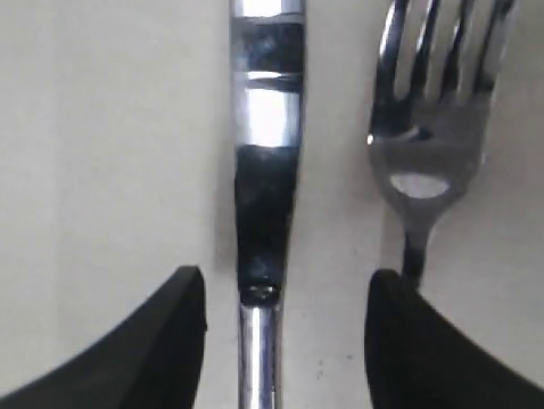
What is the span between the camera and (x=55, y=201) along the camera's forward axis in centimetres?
14.3

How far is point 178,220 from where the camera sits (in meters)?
0.14

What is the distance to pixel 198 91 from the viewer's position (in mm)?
129

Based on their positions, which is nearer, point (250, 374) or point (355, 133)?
point (355, 133)

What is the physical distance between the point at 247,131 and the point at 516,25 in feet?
0.20

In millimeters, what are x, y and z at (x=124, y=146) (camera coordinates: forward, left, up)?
(136, 36, 14)

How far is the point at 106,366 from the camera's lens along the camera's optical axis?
7.7cm

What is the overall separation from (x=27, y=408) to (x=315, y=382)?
0.09 m

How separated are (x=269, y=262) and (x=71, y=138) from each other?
57 millimetres

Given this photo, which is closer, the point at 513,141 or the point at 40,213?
the point at 513,141

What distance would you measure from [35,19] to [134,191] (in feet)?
0.15

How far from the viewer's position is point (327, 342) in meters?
0.14

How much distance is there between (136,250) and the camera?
0.14m

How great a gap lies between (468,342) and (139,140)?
85 millimetres

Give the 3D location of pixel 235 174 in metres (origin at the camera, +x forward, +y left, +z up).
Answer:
(0.133, 0.009, 0.007)

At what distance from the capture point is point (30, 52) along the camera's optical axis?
0.13 m

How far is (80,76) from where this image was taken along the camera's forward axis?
132 millimetres

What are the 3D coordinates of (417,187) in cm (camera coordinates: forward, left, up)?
(12.8, -3.3, 0.4)

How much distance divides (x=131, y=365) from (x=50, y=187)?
7.9cm

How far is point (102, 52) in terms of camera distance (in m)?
0.13
